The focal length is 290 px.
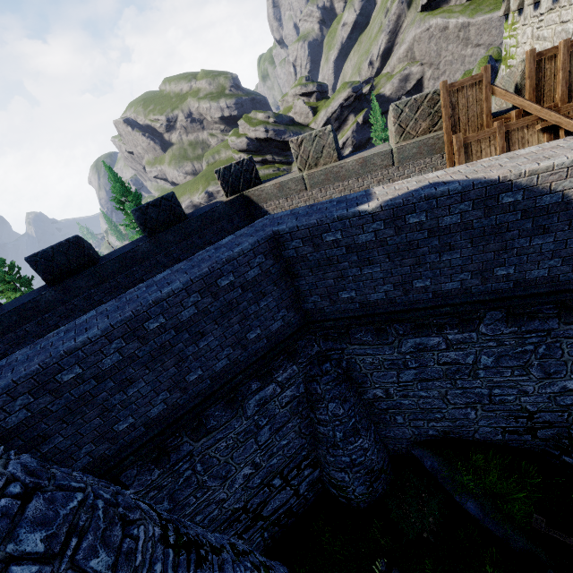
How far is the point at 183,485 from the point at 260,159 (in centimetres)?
6068

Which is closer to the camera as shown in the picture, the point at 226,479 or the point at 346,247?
the point at 346,247

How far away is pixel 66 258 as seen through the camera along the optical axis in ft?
25.6

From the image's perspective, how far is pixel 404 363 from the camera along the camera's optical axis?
27.1ft

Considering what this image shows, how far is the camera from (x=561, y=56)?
6.49 m

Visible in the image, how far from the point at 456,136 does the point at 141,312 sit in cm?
834

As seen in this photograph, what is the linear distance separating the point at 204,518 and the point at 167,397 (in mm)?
4975

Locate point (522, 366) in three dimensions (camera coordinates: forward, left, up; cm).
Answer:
(757, -624, -212)

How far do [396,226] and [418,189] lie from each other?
2.41 ft

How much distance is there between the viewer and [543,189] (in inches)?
185

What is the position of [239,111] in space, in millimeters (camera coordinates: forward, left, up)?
(72875, 11956, 44522)

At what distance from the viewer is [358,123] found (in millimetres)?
56969

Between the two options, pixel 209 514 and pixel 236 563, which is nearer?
pixel 236 563

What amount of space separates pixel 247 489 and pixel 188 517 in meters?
1.77

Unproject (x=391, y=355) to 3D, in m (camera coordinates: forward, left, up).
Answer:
(8.18, -3.00, -1.98)

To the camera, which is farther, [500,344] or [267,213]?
[267,213]

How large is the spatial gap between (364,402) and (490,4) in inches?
2719

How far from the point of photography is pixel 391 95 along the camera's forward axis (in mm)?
59500

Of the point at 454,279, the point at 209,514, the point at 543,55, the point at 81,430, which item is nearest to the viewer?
the point at 81,430

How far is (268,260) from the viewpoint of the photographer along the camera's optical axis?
6129 mm

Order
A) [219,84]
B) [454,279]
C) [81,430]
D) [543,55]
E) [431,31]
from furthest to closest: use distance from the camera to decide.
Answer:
1. [219,84]
2. [431,31]
3. [543,55]
4. [454,279]
5. [81,430]

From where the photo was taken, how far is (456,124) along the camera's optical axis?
7.49 metres

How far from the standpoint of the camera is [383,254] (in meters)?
5.86
